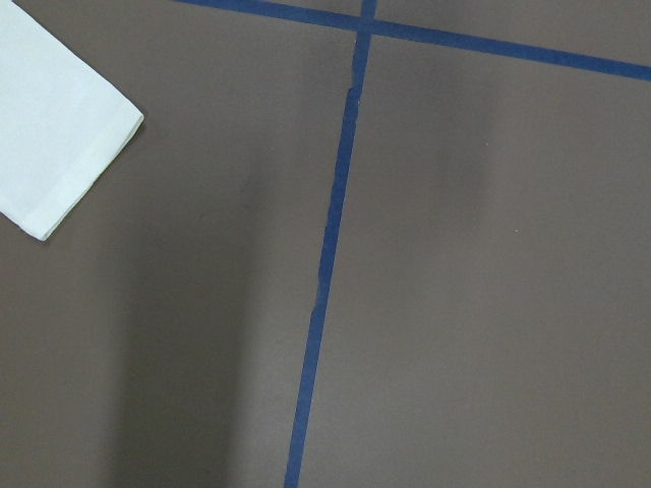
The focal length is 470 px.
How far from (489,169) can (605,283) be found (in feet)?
0.386

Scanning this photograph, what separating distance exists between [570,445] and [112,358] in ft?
1.104

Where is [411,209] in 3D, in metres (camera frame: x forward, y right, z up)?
(0.334, 0.060, 0.023)

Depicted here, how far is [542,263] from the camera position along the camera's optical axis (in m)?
0.336

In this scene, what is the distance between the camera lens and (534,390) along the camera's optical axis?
340mm

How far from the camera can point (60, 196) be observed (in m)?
0.328

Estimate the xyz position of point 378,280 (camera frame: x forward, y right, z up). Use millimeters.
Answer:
(335, 37, -27)

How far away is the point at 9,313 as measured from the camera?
13.09 inches

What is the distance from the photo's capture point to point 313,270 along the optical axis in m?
0.335

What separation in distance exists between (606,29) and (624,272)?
6.81 inches

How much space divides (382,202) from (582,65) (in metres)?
0.171

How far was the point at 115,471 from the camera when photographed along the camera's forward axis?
1.107 feet

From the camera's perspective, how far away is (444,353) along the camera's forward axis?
338mm

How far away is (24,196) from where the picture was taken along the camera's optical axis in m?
0.327

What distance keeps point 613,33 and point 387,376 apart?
0.292 meters

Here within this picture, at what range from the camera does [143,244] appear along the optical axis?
33.2 cm

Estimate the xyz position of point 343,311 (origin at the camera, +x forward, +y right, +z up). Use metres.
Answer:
(0.336, 0.012, -0.049)

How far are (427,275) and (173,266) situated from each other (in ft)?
0.593
